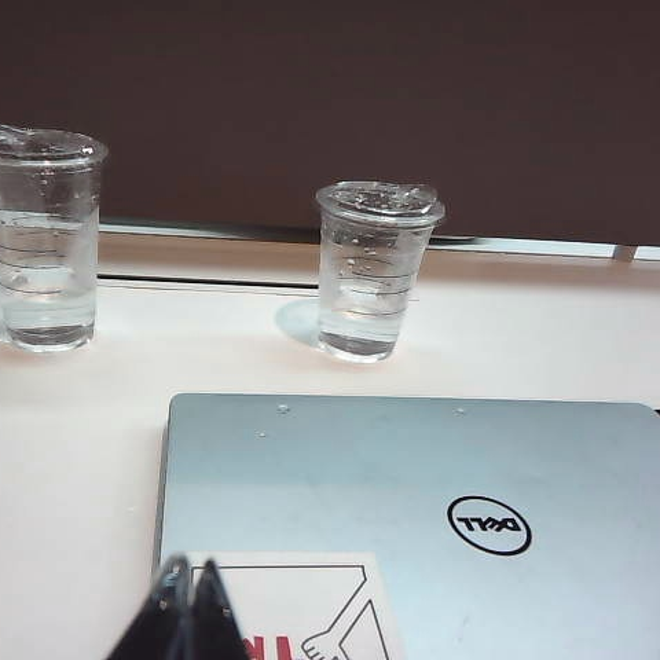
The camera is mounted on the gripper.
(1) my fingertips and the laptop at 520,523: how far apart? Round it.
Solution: 27 cm
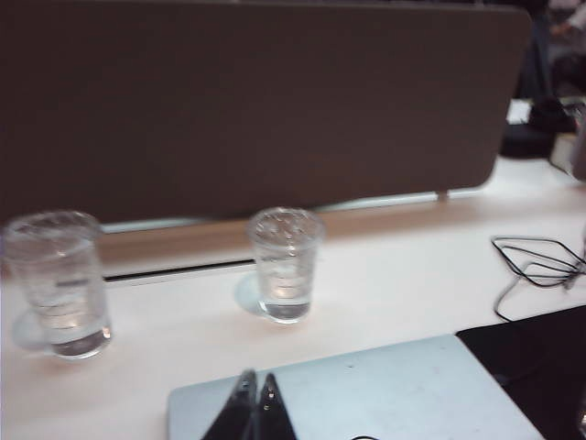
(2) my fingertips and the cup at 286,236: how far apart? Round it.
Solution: 39 cm
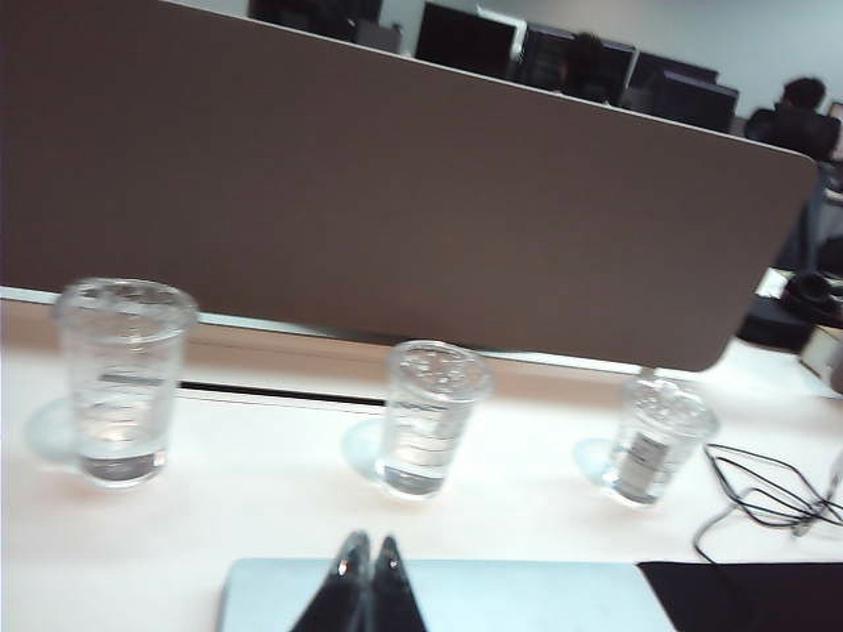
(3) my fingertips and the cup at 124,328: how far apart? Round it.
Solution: 38 cm
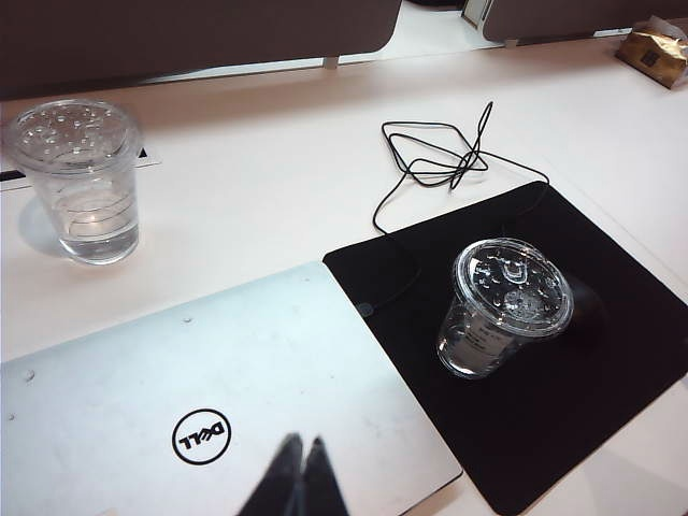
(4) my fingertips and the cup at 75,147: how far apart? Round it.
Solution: 36 cm
